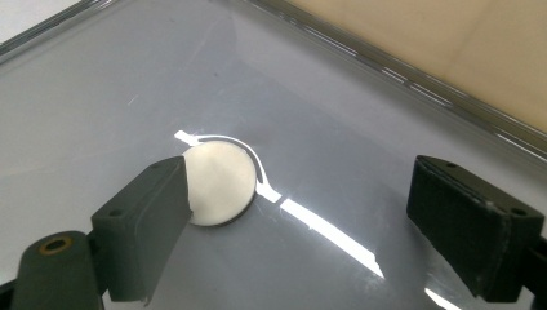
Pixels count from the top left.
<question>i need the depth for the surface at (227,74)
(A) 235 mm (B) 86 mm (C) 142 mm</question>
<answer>(C)</answer>
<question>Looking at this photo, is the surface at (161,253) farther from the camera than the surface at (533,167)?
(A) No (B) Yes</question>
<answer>(A)</answer>
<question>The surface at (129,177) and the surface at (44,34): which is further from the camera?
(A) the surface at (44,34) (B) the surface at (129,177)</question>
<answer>(A)</answer>
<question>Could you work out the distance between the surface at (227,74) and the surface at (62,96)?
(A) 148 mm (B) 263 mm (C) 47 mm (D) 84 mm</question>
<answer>(D)</answer>
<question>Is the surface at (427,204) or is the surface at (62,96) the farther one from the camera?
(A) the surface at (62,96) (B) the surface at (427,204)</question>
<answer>(A)</answer>
